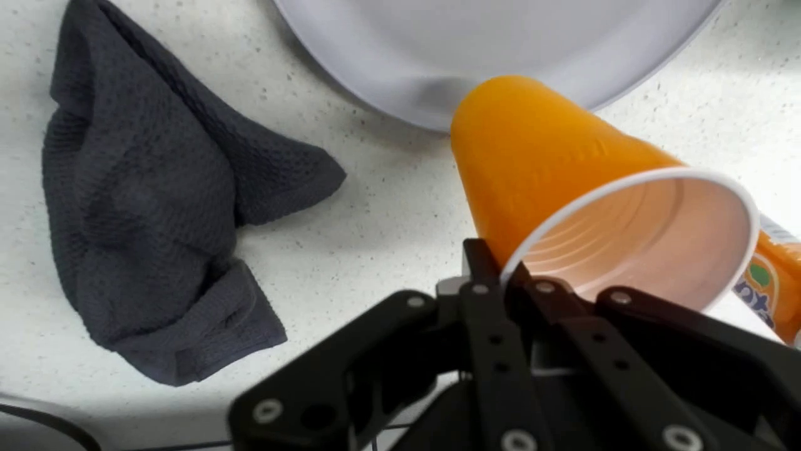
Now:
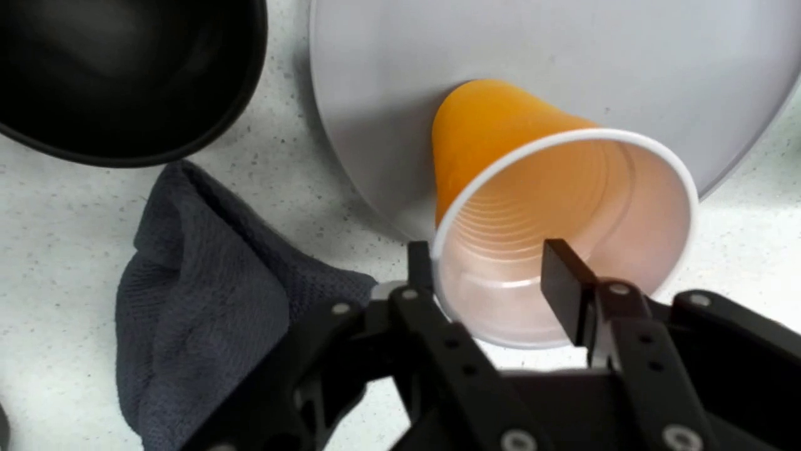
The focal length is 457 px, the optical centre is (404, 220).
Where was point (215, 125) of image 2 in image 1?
out of view
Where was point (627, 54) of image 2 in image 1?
out of view
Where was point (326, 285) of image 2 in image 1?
[269, 150]
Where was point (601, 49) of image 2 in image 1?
out of view
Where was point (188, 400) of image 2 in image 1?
[126, 270]
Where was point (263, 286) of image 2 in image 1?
[199, 145]
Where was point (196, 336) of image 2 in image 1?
[122, 189]
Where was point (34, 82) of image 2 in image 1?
out of view
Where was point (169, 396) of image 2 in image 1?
[108, 268]
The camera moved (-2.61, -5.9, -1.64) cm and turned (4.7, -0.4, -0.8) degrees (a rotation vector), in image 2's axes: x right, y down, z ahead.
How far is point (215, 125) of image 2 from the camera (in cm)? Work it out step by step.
Same point in image 1: out of view, so can't triangulate
Depth ≈ 18.1 cm
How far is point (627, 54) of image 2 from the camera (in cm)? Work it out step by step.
Same point in image 1: out of view, so can't triangulate
Depth ≈ 24.7 cm
